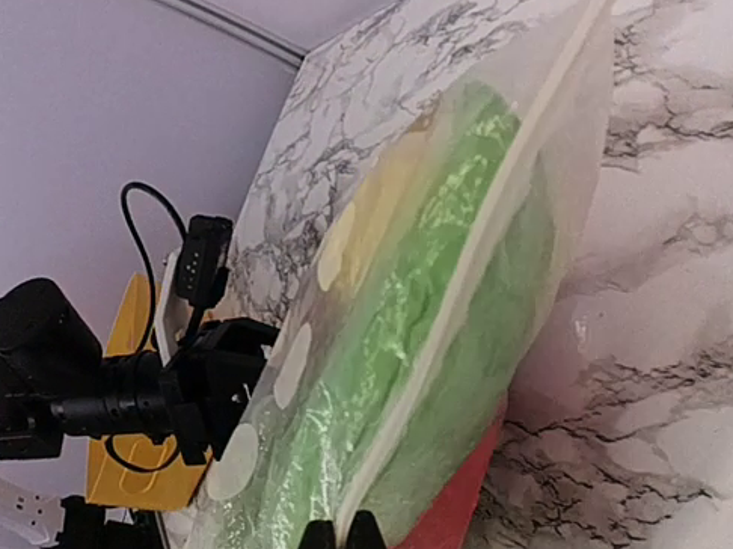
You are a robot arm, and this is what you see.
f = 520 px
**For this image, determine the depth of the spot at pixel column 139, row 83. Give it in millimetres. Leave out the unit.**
723

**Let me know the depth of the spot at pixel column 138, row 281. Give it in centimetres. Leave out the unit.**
67.7

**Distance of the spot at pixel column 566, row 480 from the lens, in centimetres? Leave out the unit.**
19.6

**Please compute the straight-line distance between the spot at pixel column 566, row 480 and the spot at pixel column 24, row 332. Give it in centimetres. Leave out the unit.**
29.3

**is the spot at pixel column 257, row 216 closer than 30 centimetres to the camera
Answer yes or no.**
no

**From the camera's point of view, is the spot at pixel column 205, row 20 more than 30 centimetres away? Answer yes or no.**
yes

